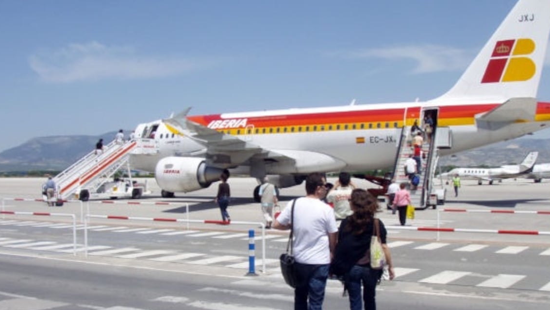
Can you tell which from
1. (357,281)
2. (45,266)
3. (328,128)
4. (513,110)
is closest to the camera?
(357,281)

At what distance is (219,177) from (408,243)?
14033mm

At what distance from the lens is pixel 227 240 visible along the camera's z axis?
16367mm

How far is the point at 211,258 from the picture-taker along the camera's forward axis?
1339 cm

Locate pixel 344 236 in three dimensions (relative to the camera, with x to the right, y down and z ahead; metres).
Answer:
(0.69, 0.81, 6.40)

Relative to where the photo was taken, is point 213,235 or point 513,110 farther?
point 513,110

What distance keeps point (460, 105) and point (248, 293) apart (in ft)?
60.3

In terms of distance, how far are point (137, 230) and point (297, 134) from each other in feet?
38.3

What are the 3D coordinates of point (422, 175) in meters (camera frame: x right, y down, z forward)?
(5.75, 0.79, 24.95)

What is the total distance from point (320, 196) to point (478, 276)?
5.29 meters

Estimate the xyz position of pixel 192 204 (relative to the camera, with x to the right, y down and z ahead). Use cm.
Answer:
(-376, 226, 2934)

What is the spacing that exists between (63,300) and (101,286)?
3.82ft

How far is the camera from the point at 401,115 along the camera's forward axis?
87.9 feet

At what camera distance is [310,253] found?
6.35 meters

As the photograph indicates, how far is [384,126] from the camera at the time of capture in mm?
27057

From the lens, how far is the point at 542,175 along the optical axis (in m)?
76.2

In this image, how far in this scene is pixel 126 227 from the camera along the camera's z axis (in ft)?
67.2

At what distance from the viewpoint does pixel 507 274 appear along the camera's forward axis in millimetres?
10799

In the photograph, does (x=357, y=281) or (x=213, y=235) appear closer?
(x=357, y=281)

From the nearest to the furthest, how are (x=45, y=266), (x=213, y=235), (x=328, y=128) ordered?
(x=45, y=266) < (x=213, y=235) < (x=328, y=128)

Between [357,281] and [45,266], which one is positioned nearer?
[357,281]

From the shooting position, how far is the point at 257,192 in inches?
1160

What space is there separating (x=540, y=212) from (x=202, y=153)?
17327 millimetres
